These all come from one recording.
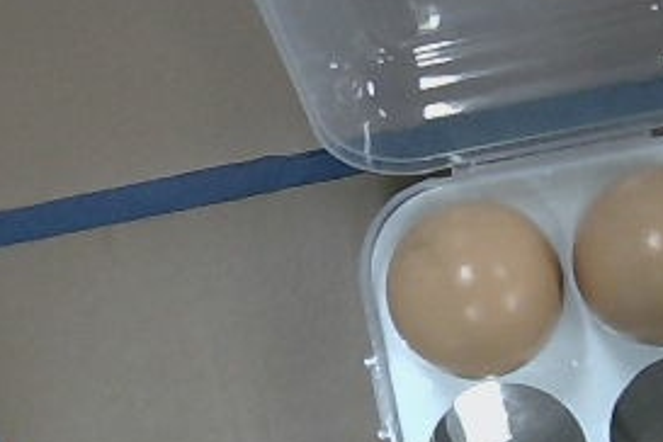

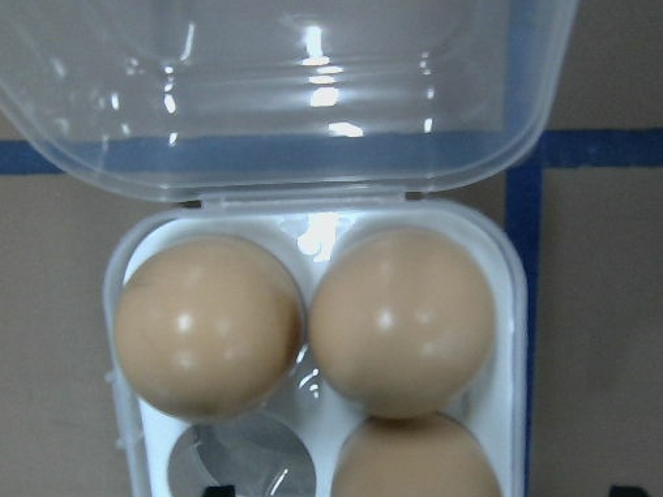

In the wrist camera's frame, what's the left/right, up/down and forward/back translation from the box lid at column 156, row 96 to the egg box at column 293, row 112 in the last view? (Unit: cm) 3.9 to the right / 0.5 down / 0.2 back
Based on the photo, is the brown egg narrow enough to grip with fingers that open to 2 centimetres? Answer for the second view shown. No
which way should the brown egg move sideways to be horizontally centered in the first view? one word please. left
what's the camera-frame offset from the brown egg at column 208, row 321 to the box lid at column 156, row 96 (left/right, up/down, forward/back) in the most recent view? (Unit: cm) 2.7 to the left / 6.3 up / 4.8 forward
